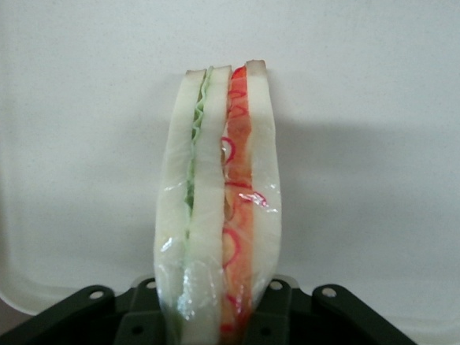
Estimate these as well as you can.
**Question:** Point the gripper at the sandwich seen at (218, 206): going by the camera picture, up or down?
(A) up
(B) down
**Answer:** (A) up

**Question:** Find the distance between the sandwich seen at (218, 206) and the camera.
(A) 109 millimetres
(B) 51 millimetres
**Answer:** (A) 109 millimetres

